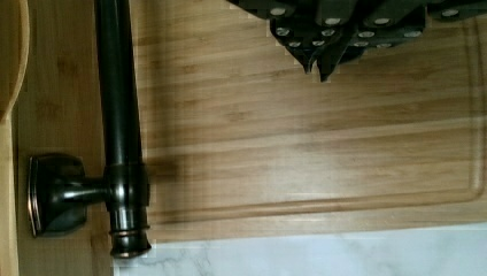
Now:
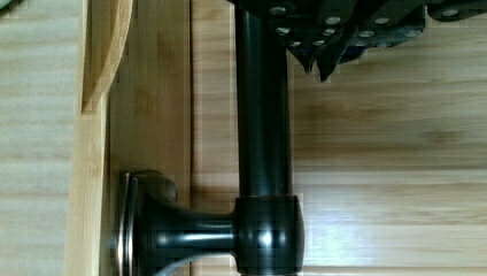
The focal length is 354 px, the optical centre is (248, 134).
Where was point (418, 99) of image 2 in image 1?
[221, 91]
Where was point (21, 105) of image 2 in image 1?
out of view
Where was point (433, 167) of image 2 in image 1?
[230, 138]
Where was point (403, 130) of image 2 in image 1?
[211, 113]
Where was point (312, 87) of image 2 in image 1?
[152, 87]
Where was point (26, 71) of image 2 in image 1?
out of view
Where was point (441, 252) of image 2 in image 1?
[234, 195]
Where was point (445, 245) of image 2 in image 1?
[236, 190]
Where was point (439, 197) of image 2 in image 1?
[233, 158]
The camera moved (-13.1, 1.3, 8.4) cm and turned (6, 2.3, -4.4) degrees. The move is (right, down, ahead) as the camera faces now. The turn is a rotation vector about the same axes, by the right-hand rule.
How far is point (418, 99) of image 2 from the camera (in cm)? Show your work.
Match in image 1: (221, 91)
Lens distortion: small
Corrected for the turn = (221, 91) rotated by (-6, -2.3, 4.4) degrees = (209, 126)
Disparity in x = 209 − 418 = -209 px
Pixels from centre = 209 − 248 = -39 px
Depth = (focal length × move right − pixels from centre × move ahead) / disparity = (354 × (-13.1) − (-39) × 8.4) / (-209) = (-4637.4 − (-327.6)) / (-209) = -4309.8 / (-209) = 20.6 cm
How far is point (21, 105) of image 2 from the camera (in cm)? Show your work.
Match in image 1: out of view, so can't triangulate
Depth by eye ≈ 23.2 cm
